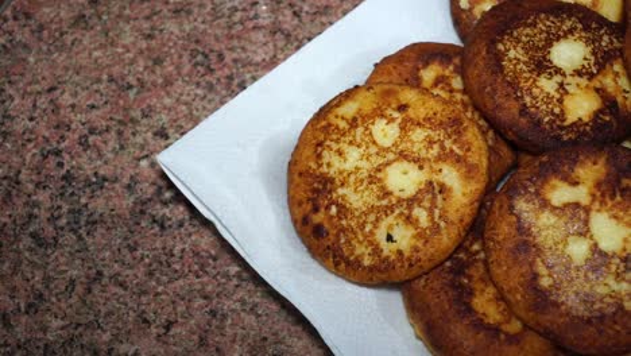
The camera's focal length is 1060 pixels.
Q1. In this picture, how far from the camera is the round fried pancake located at <386, 182>? Give it in cm.
A1. 43.0 cm.

Q2. camera to the spot at pixel <209, 99> distance pls
Give it in cm.
A2. 52.6 cm.

Q3. Estimate, in the real 3D scene, the distance from the round fried pancake located at <386, 182> to the spot at pixel <66, 285>. Give it in cm.
A3. 16.9 cm.

Q4. what depth is the spot at pixel <341, 246> at
Give it in cm.
A4. 43.4 cm.

Q5. Can you tell how far the spot at pixel <494, 76> is from the camera? Give it in cm.
A5. 43.9 cm.

